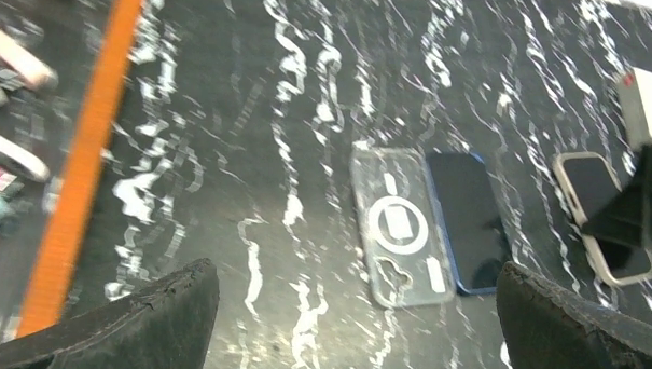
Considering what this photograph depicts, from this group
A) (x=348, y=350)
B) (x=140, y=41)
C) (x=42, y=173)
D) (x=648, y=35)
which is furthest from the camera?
(x=648, y=35)

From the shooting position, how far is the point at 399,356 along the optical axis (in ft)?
1.21

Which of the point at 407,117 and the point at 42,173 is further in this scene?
the point at 407,117

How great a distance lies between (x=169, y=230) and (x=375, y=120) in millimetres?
224

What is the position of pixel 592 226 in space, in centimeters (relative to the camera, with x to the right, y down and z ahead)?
(27.8, 4.3, 46.2)

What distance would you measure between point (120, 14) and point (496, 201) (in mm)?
390

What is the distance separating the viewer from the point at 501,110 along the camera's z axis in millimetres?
529

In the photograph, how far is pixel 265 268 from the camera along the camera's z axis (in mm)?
376

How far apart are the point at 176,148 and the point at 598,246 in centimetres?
42.6

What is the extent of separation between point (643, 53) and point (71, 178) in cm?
75.1

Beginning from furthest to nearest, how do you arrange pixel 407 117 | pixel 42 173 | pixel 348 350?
1. pixel 407 117
2. pixel 348 350
3. pixel 42 173

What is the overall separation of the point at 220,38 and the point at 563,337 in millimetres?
439

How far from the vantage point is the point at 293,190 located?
0.41 m

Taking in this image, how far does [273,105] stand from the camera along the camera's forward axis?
44.9cm

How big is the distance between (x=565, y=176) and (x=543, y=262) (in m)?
0.11

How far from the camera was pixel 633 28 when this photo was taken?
2.250ft

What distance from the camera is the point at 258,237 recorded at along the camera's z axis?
386mm

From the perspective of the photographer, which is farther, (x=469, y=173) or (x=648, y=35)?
(x=648, y=35)

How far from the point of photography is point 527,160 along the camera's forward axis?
19.86 inches

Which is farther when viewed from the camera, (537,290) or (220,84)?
(220,84)

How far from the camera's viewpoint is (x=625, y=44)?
66.1 centimetres

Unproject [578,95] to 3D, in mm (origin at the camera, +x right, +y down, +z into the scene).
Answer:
(324, -114, 579)

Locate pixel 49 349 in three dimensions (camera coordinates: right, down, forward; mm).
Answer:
(-46, 28, 80)
